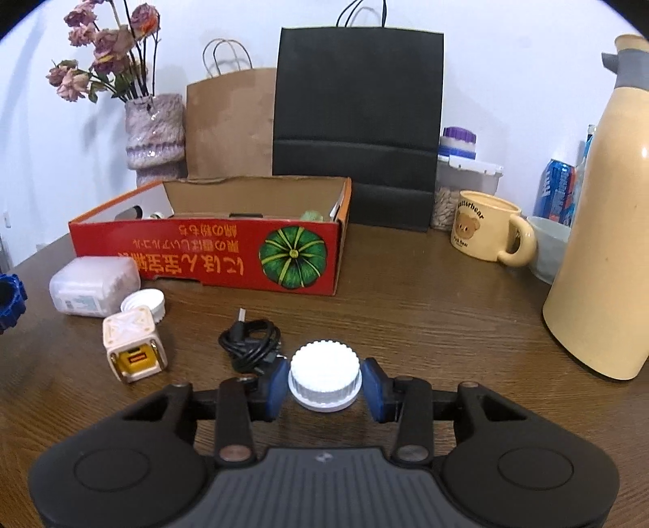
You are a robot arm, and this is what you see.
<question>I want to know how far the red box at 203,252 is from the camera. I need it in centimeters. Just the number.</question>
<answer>26.0</answer>
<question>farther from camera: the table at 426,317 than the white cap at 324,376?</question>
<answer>yes</answer>
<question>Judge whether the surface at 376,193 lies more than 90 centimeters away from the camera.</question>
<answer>no</answer>
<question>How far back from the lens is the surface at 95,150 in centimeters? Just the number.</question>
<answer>59.4</answer>
